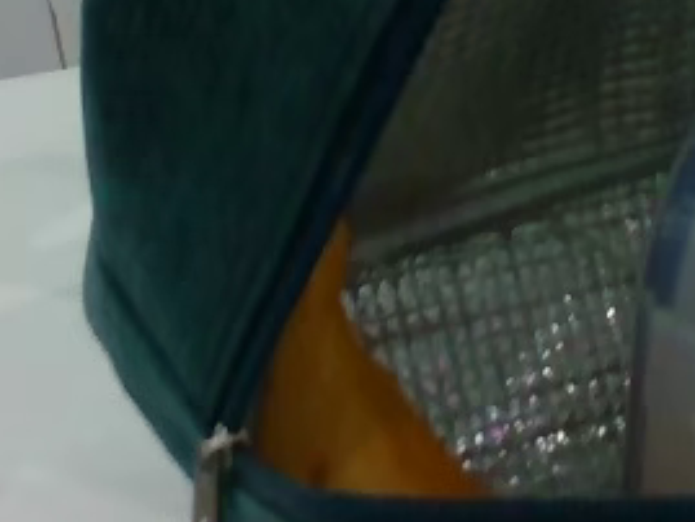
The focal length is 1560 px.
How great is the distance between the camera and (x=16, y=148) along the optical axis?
0.626m

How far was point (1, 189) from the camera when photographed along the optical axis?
0.596 metres

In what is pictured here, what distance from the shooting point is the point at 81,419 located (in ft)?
1.487

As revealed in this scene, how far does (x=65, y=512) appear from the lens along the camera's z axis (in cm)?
41.5

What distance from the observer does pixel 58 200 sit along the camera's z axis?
58.3cm
